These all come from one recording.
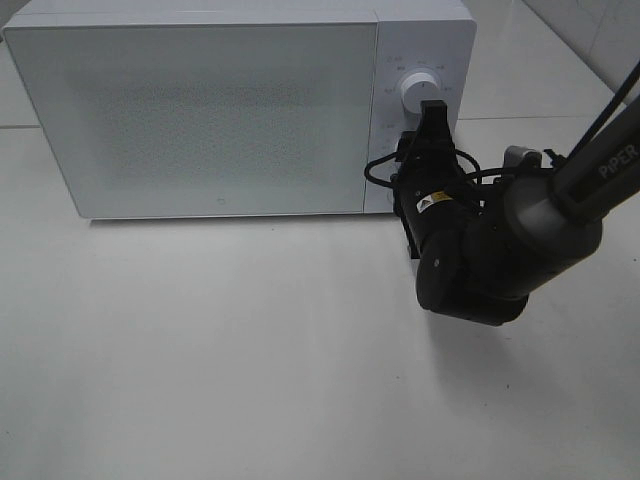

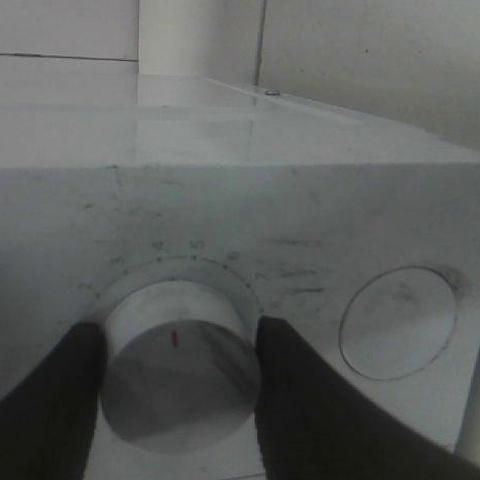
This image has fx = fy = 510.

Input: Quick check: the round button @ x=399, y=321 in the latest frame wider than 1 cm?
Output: Yep
